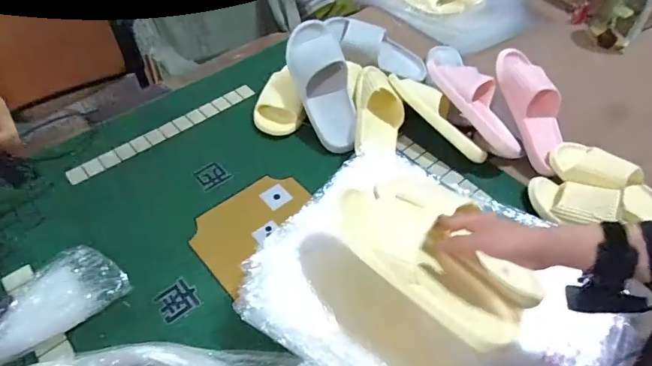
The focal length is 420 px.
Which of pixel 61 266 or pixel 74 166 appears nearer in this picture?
pixel 61 266

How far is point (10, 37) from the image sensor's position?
1015 millimetres

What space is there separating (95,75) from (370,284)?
0.997m

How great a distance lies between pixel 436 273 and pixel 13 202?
679mm

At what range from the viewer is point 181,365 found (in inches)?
20.94

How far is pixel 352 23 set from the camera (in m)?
0.913

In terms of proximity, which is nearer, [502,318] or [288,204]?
[502,318]

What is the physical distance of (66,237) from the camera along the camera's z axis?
0.686 metres

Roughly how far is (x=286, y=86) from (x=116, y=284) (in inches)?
18.75

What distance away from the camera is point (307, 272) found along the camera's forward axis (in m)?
0.575

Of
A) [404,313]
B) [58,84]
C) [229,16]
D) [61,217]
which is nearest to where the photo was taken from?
[404,313]

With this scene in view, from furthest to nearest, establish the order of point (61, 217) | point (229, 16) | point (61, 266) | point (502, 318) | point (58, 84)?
point (229, 16)
point (58, 84)
point (61, 217)
point (61, 266)
point (502, 318)

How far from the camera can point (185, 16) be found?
4.448 feet

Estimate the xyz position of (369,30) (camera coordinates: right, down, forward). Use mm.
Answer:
(93, -328, 904)

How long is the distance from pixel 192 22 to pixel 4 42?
20.73 inches

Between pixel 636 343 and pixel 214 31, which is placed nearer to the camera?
pixel 636 343

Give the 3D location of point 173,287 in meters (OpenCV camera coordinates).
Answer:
(-0.227, 0.156, 0.628)

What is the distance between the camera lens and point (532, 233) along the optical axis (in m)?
0.475

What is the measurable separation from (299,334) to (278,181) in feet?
1.006

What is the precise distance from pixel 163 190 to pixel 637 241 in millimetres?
689

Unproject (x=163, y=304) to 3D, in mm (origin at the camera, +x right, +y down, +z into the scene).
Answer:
(-236, 176, 611)

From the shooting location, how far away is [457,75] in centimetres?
83.4

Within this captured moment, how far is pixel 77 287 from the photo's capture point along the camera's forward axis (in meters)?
0.598
